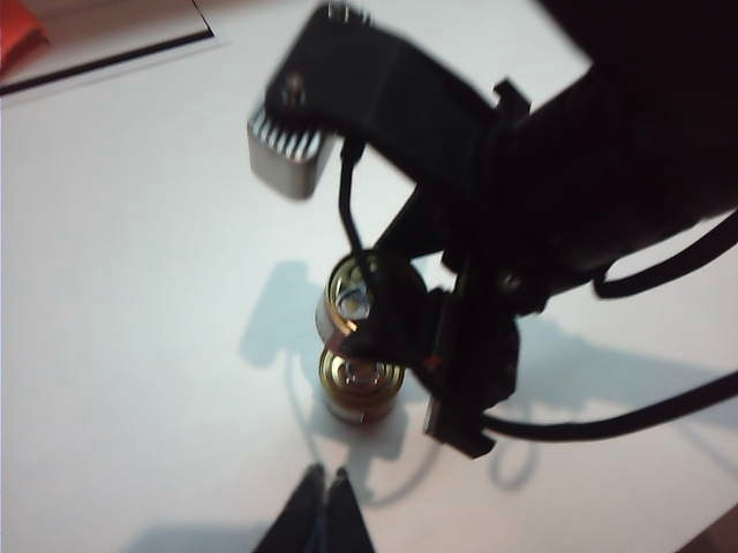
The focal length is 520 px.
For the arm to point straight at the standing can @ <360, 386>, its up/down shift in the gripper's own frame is 120 mm down.
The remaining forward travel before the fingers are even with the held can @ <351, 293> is 159 mm.
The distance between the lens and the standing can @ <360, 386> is 299 mm.
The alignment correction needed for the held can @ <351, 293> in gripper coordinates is 6 mm left and 53 mm down.
